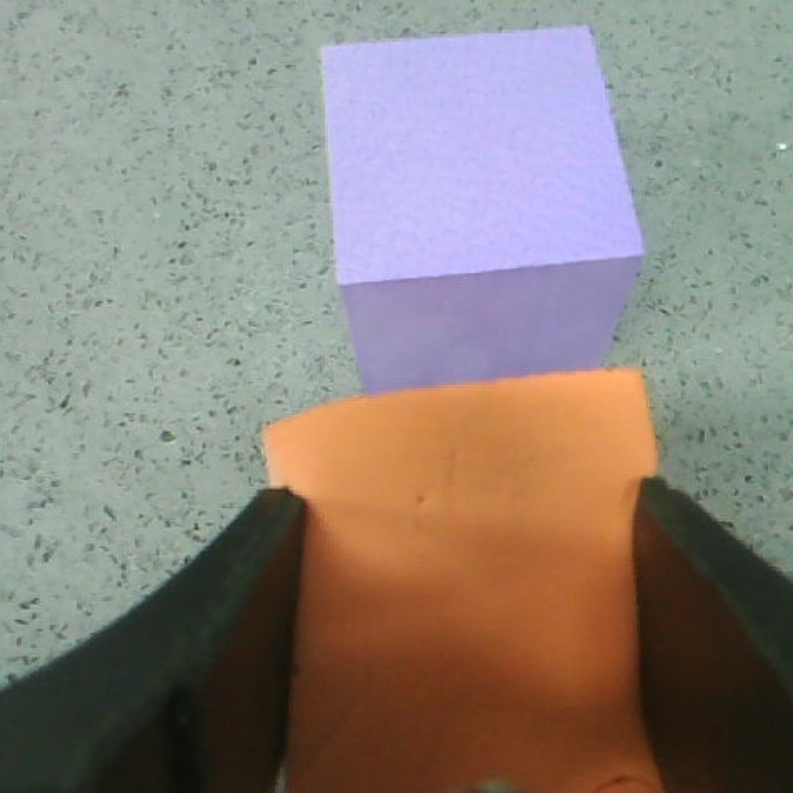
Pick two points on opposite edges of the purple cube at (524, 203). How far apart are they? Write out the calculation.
Real span: about 6.0 cm
Edges: (334, 220), (631, 195)
Span in pixels = sqrt((631 - 334)^2 + (220 - 195)^2) = 298 px
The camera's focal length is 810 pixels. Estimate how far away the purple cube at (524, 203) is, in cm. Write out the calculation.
Distance = focal length * real span / span in pixels = 810 * 6.0 / 298 = 16.3 cm
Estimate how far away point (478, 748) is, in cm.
10.7
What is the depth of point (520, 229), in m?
0.161
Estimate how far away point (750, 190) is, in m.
0.240
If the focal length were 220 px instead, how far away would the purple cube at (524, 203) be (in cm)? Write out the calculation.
Distance = focal length * real span / span in pixels = 220 * 6.0 / 298 = 4.4 cm
